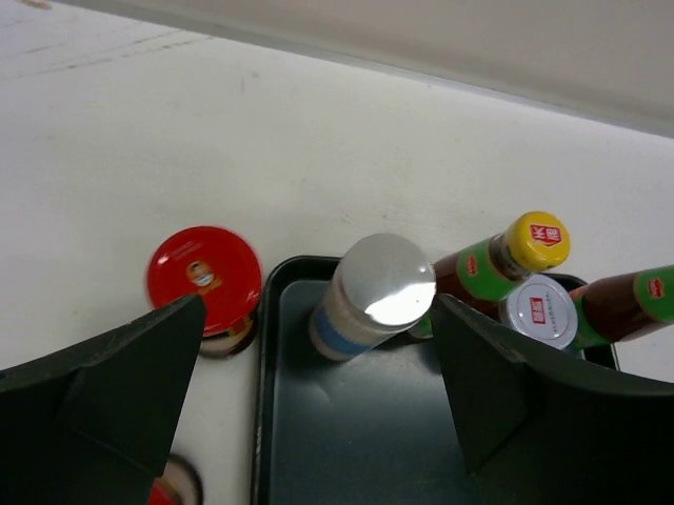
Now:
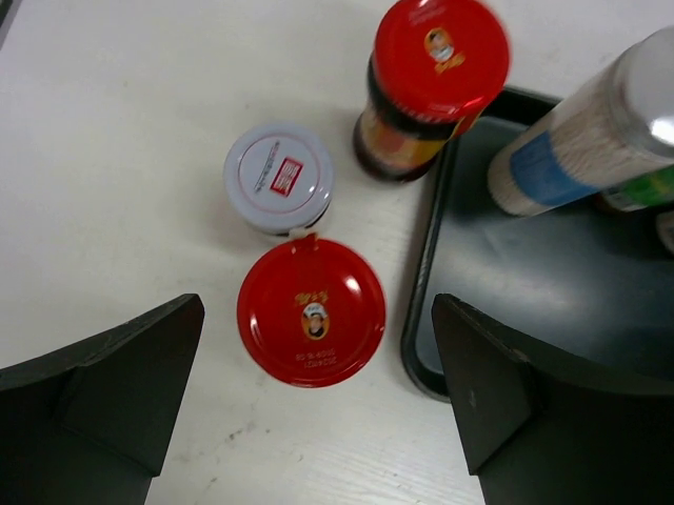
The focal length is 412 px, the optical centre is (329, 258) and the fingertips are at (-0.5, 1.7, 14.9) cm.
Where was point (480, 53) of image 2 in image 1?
[235, 274]
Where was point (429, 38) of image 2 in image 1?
[190, 269]
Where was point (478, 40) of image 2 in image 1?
[231, 264]
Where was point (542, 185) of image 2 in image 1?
[338, 344]
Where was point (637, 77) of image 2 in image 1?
[349, 275]
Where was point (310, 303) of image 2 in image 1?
out of view
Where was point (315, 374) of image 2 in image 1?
out of view
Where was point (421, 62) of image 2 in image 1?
[186, 290]
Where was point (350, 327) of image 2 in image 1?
out of view
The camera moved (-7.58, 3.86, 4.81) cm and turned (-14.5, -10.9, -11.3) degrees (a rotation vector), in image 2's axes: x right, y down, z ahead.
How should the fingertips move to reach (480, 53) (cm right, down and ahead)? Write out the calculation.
Match in image 1: (235, 274)
Lens distortion: small
With the camera's turn undone = (235, 274) rotated by (14.5, 10.9, 11.3) degrees = (323, 158)
Shift in x = 323 - 480 = -157 px
Pixels from centre = 323 - 329 = -6 px
Depth = (focal length · move right - pixels from centre · move ahead) / shift = (412 · (-7.58) - (-6) · 4.81) / (-157) = (-3122.96 - (-28.86)) / (-157) = -3094.1 / (-157) = 19.7 cm
Right of the camera = (x - centre x) · depth / focal length = (480 - 329) · 19.7 / 412 = 7.2 cm
Down from the camera = (y - centre y) · depth / focal length = (53 - 258) · 19.7 / 412 = -9.8 cm
Offset = (right, down, depth) - fingertips = (7.2, -9.8, 19.7) - (-0.5, 1.7, 14.9) = (7.7, -11.5, 4.8) cm
Is that point where the fingertips would close? no
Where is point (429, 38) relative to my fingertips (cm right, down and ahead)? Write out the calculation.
Match in image 1: (190, 269)
Lens distortion: small
With the camera's turn undone = (190, 269) rotated by (14.5, 10.9, 11.3) degrees = (281, 145)
Shift in x = 281 - 429 = -148 px
Pixels from centre = 281 - 329 = -48 px
Depth = (focal length · move right - pixels from centre · move ahead) / shift = (412 · (-7.58) - (-48) · 4.81) / (-148) = (-3122.96 - (-230.88)) / (-148) = -2892.08 / (-148) = 19.5 cm
Right of the camera = (x - centre x) · depth / focal length = (429 - 329) · 19.5 / 412 = 4.7 cm
Down from the camera = (y - centre y) · depth / focal length = (38 - 258) · 19.5 / 412 = -10.4 cm
Offset = (right, down, depth) - fingertips = (4.7, -10.4, 19.5) - (-0.5, 1.7, 14.9) = (5.2, -12.1, 4.6) cm
Is that point where the fingertips would close? no
